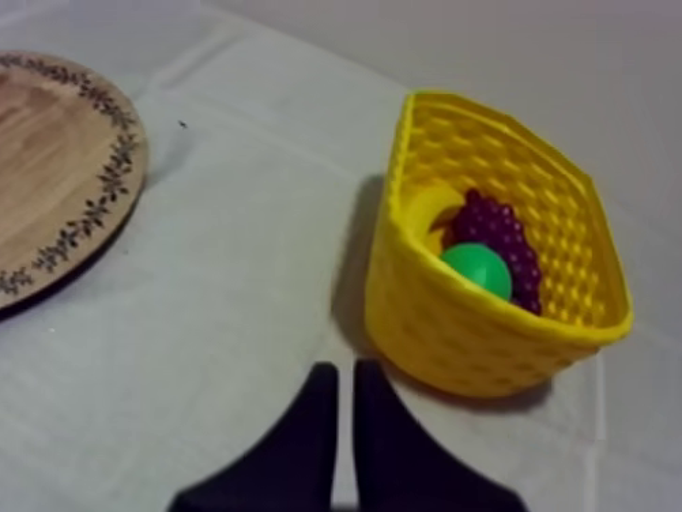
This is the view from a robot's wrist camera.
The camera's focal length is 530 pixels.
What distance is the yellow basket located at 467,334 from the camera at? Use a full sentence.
Looking through the camera, the yellow basket located at 467,334 is about 279 millimeters away.
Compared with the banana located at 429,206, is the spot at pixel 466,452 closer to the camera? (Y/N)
Y
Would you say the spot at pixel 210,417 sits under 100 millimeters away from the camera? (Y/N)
N
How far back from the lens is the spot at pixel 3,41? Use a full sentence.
The estimated depth of the spot at pixel 3,41 from the camera is 423 millimeters.
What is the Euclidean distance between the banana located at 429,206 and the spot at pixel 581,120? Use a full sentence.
Taking depth into account, the banana located at 429,206 and the spot at pixel 581,120 are 304 millimeters apart.
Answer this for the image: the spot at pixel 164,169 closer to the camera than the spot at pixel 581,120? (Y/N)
Y
